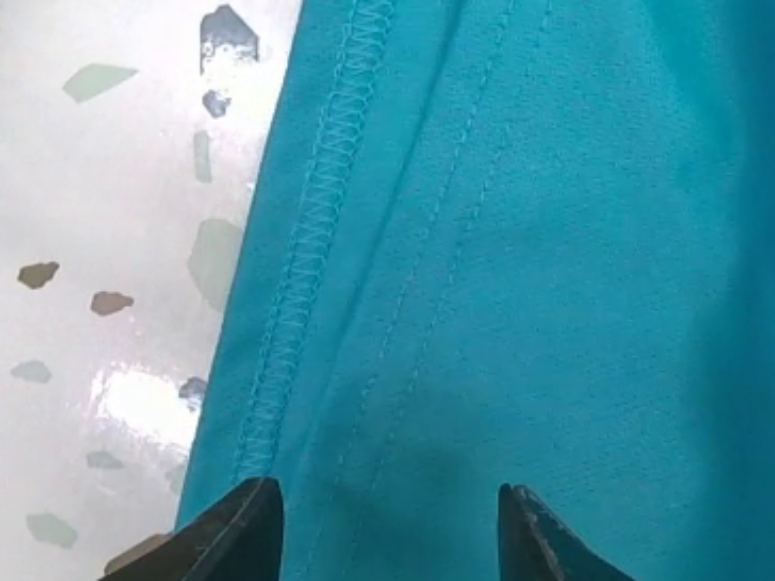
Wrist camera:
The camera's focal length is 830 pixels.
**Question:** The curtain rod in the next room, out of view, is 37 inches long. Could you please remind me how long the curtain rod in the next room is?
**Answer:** 37 inches.

**Question:** Robot, how far forward along the gripper's pointing direction is the point at pixel (x=345, y=126) from your fingertips in inches?
**Answer:** 2.5 in ahead.

**Question:** The point at pixel (x=345, y=126) sideways from the fingers: how far in inches?
**Answer:** That's 0.3 in left.

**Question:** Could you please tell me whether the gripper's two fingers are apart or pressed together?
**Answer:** The two gripper fingers are apart.

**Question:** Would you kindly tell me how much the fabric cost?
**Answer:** I can't tell from the photo.

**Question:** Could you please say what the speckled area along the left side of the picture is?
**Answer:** A glossy, pale speckled surface.

